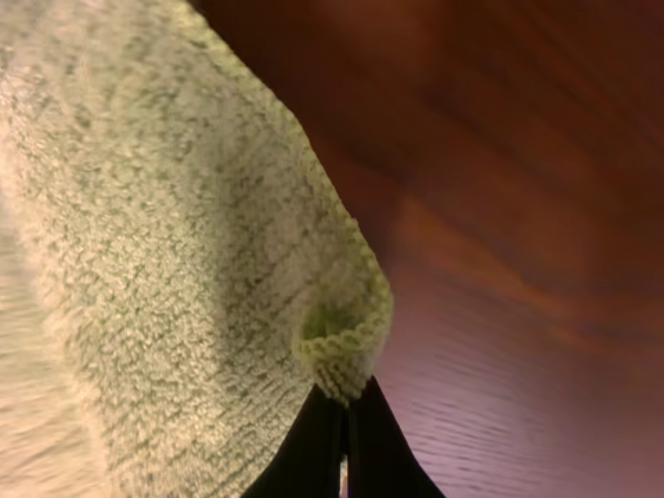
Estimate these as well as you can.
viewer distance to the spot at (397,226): 0.151 m
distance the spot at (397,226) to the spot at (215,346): 0.070 m
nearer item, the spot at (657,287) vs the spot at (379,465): the spot at (379,465)
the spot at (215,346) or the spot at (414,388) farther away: the spot at (414,388)
